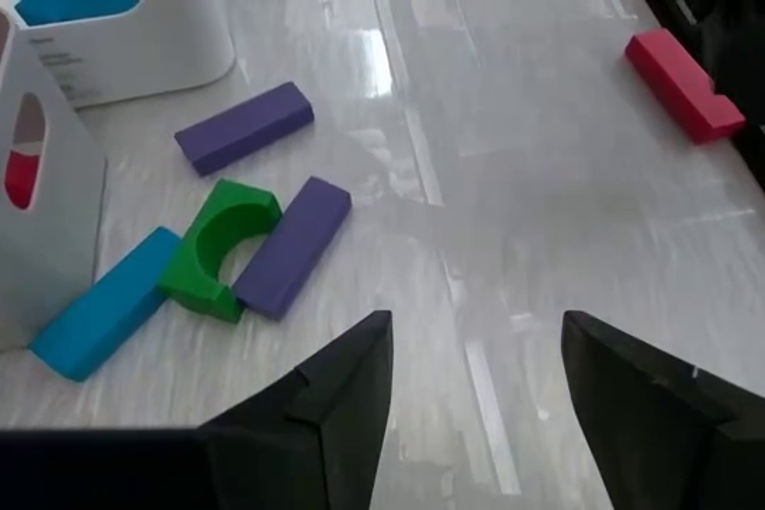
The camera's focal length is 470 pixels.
Operator: how much sideways and how much vertical for the gripper to target the purple block at 255,122
Use m.
Robot: left: 0.112 metres / up: 0.034 metres
Operator: sideways offset the blue block at 82,337 vs gripper
Use m.
Robot: left: 0.164 metres
Operator: Are the jaws nearer the green arch-shaped block at 240,213 or the long red bar-shaped block at 703,111?
Robot: the green arch-shaped block
Operator: How far must the end effector move forward until its tips are level with the purple block at 255,122? Use m.
Robot: 0.182 metres
